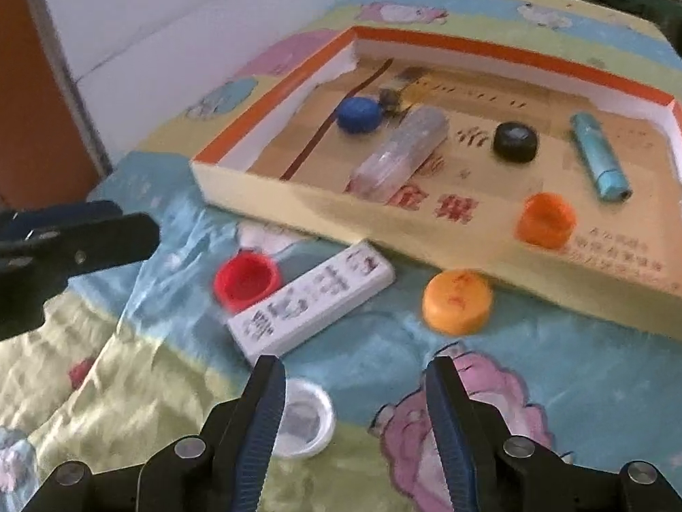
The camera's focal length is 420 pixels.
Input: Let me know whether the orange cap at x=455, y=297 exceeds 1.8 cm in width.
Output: Yes.
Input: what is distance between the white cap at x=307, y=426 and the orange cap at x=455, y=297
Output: 8.1 cm.
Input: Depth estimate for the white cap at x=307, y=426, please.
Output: 15.4 cm.
